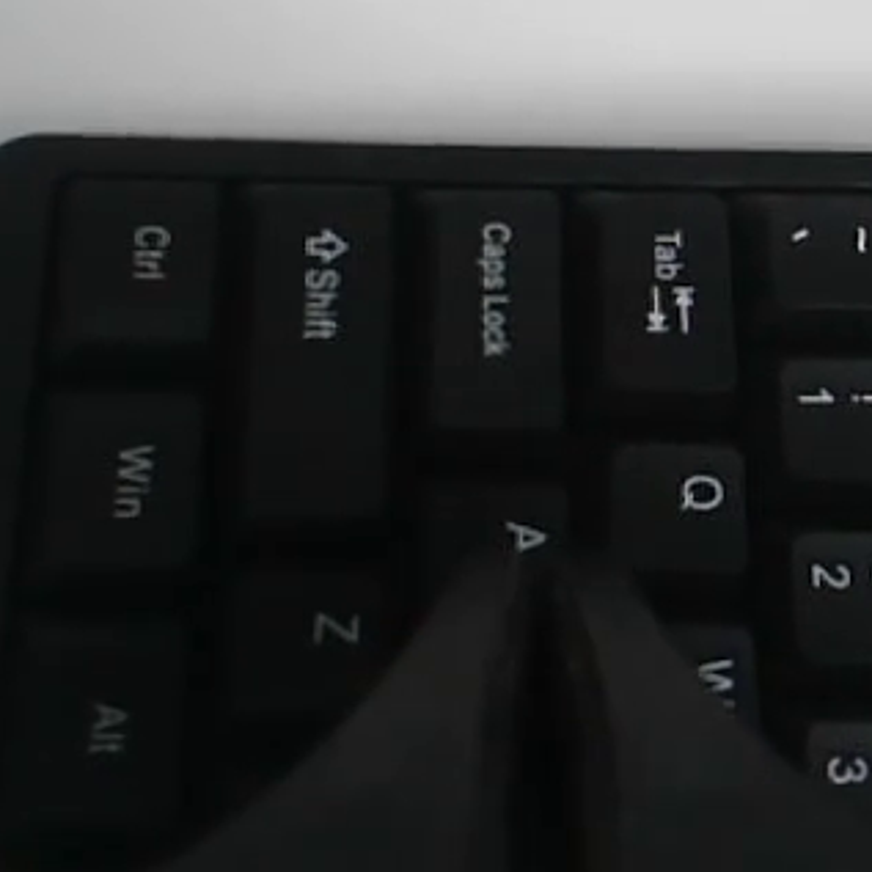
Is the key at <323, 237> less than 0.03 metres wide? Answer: yes
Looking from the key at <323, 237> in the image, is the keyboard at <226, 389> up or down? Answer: down
